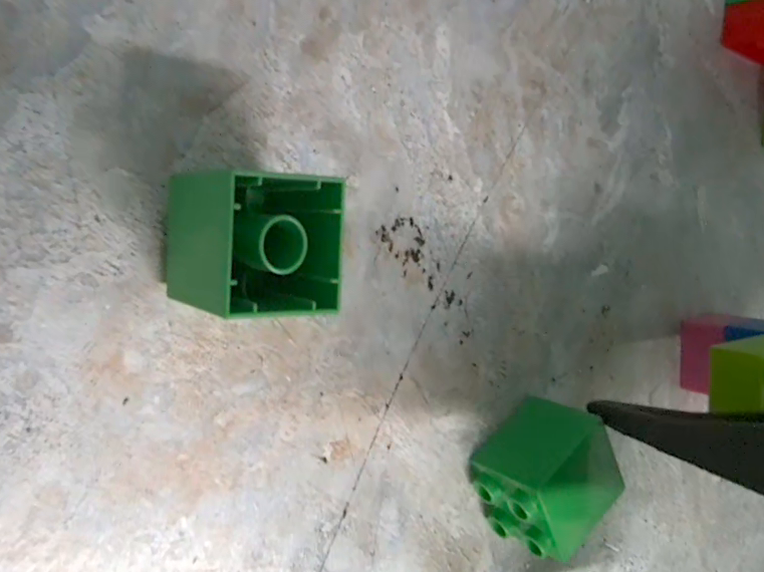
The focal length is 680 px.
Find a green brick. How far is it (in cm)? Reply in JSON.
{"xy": [545, 474], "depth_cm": 23.6}
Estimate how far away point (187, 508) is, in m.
0.195
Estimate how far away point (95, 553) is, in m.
0.181
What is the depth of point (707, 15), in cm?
32.3
